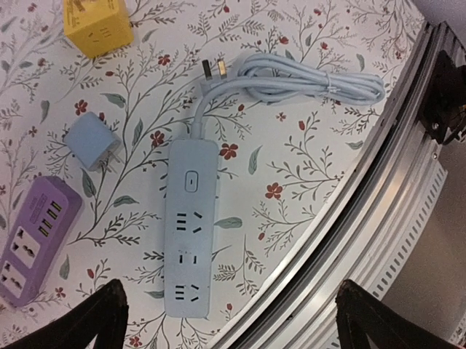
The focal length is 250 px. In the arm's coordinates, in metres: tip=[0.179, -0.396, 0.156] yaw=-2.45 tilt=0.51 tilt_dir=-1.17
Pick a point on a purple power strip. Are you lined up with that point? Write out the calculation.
Purple power strip: at (49, 210)
Spot straight below the gripper: (209, 237)
Error right in the image ≈ -0.157 m
Error up in the image ≈ 0.019 m
Image right, in the arm's axes = (cos(yaw), sin(yaw)) = (cos(-2.45), sin(-2.45)) = (-0.770, -0.638)
Image up, in the arm's axes = (-sin(yaw), cos(yaw)) = (0.638, -0.770)
Move = error right · image right + error up · image up = -0.157 · (-0.770, -0.638) + 0.019 · (0.638, -0.770) = (0.133, 0.086) m
Goal = tip + move = (0.179, -0.396) + (0.133, 0.086) = (0.312, -0.310) m
Distance to move = √(0.133² + 0.086²) = 0.158 m
Lined up (within 0.02 m)? 0.158 ≥ 0.02, so no
